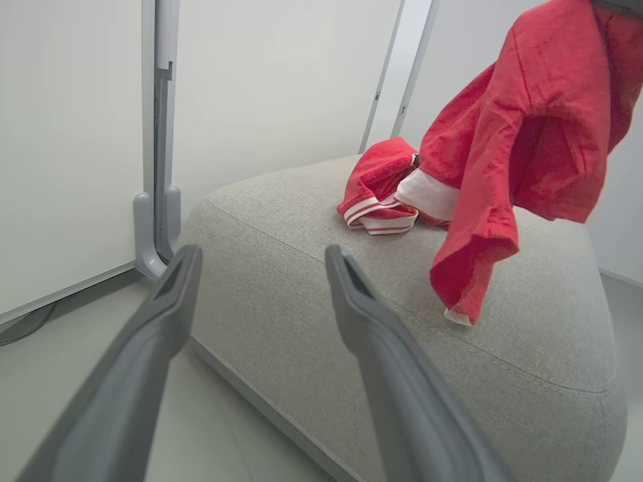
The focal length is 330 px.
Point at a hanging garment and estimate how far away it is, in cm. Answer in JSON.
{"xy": [523, 134], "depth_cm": 22.6}
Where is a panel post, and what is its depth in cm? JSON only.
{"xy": [157, 201], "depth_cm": 74.1}
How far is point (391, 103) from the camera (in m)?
1.41
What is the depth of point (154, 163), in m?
0.69
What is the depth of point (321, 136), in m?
1.18
